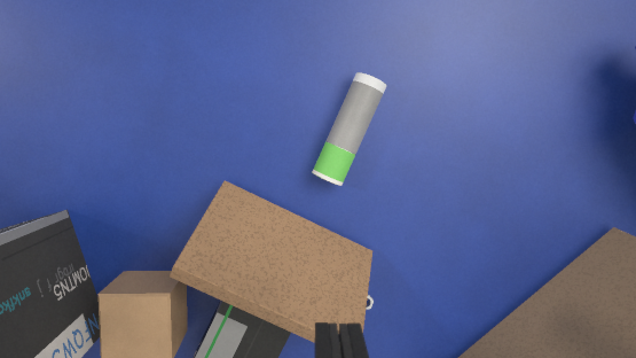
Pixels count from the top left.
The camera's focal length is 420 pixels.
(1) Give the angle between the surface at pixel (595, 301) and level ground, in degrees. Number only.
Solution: 77
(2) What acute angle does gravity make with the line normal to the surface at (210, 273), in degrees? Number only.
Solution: 55
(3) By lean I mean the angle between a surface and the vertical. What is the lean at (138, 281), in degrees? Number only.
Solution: 0
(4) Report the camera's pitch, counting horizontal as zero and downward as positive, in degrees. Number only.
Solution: 82
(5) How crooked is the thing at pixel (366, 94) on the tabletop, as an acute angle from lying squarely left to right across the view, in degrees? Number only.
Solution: 66
